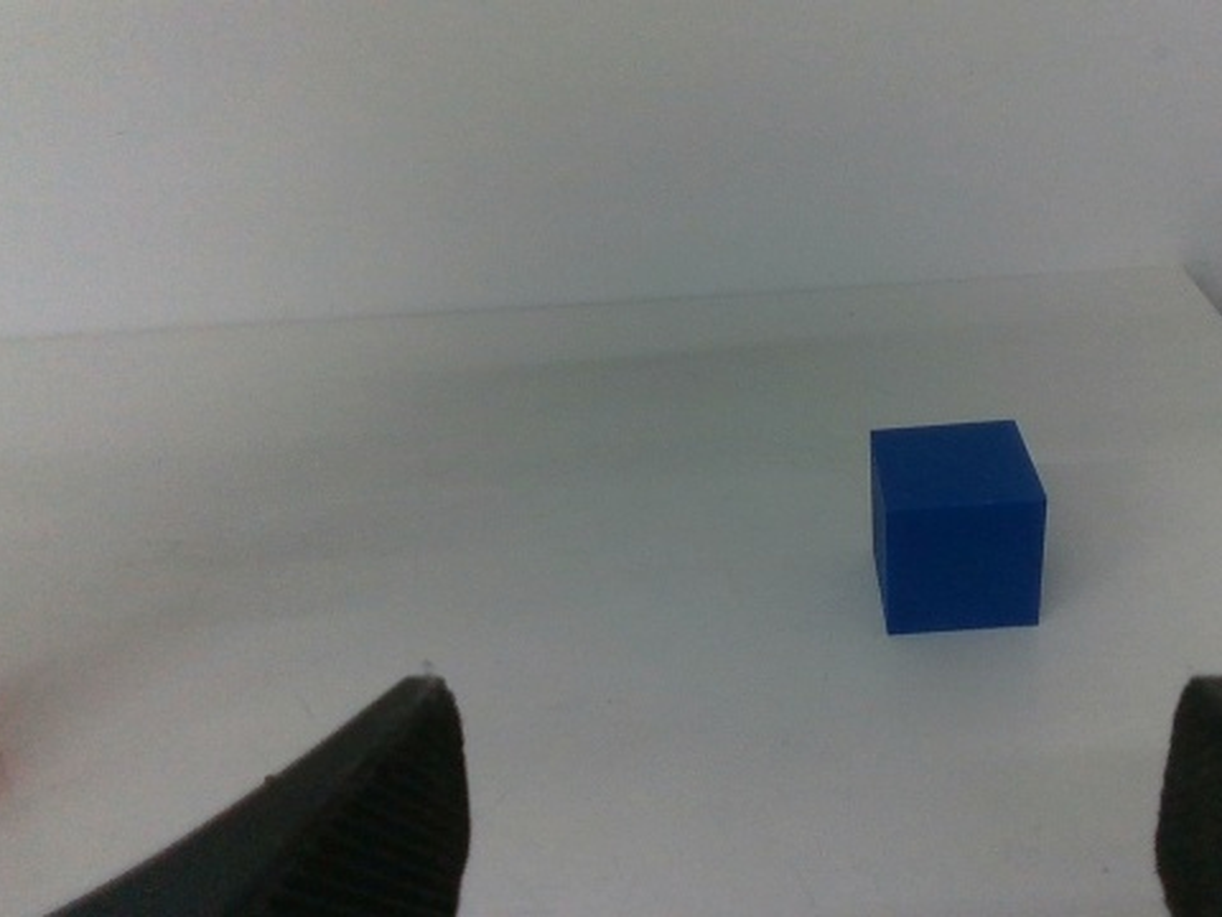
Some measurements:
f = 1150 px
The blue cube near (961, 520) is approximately 2.1 inches in width.
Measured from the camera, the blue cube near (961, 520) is 14.1 inches away.
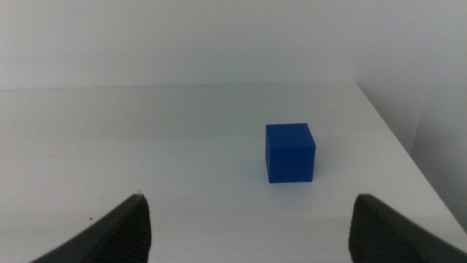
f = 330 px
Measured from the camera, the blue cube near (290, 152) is 14.1 inches away.
